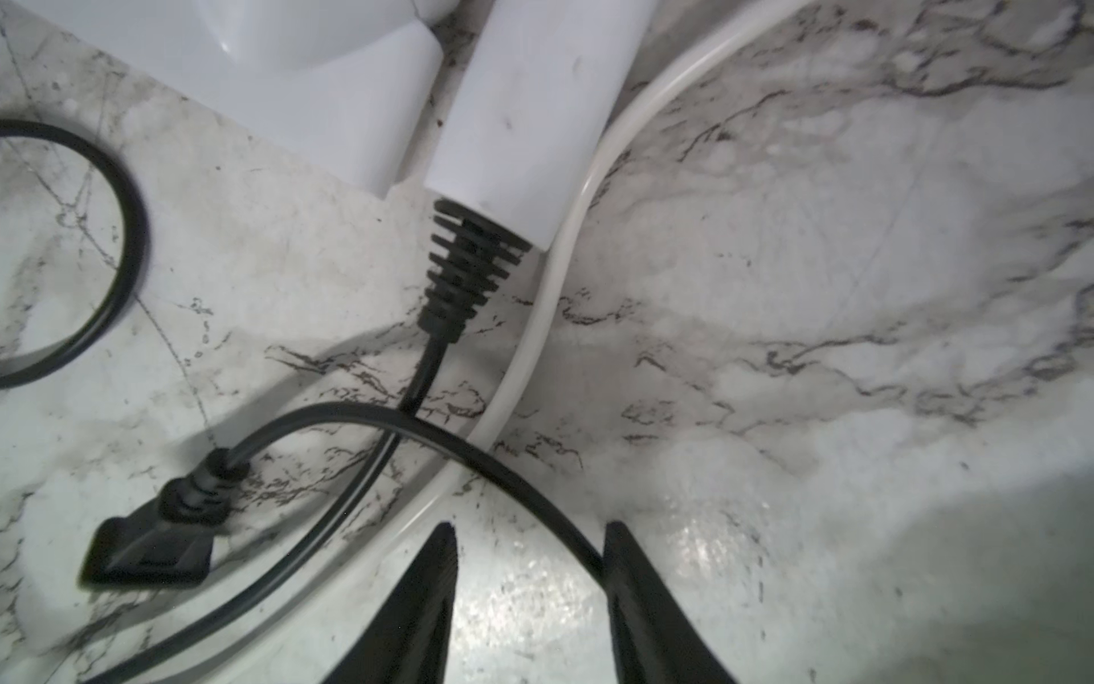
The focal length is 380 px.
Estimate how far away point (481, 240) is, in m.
0.081
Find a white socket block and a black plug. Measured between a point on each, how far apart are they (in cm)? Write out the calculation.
White socket block: pixel (548, 67), depth ≈ 7.3 cm
Black plug: pixel (150, 549), depth ≈ 10.3 cm
Gap in the image plane ≈ 14.8 cm
Depth gap = 10.3 − 7.3 = 3.0 cm
Distance = √(gap in the image plane² + depth gap²) = √(14.8² + 3.0²) = 15.1 cm
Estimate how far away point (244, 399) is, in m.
0.122
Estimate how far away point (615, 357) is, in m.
0.104
